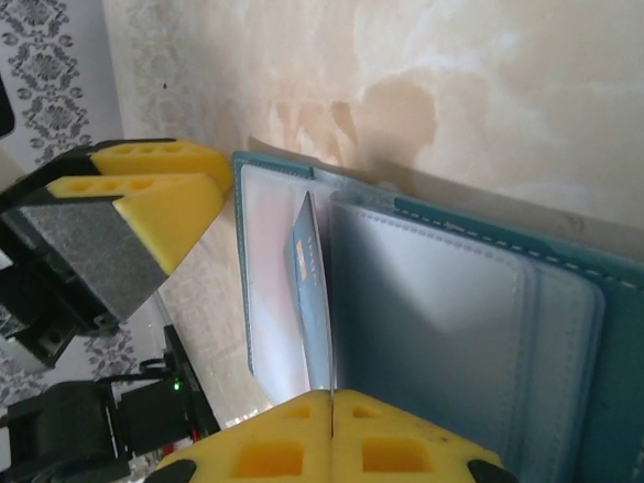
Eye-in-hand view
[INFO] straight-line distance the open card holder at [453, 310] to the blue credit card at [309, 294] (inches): 1.8
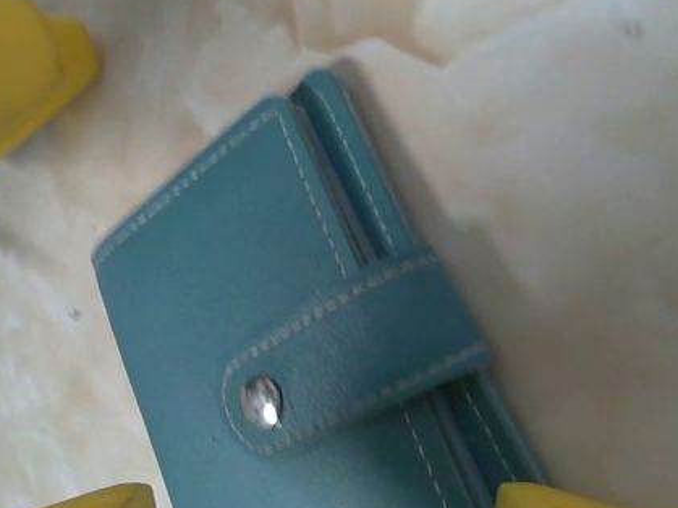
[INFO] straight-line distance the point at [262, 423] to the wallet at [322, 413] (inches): 0.5
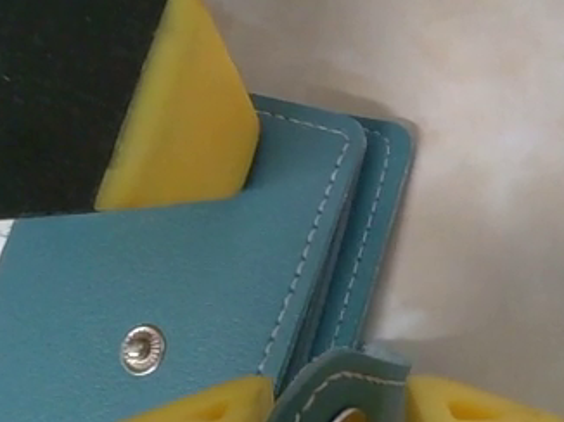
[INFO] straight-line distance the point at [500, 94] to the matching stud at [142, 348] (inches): 3.2
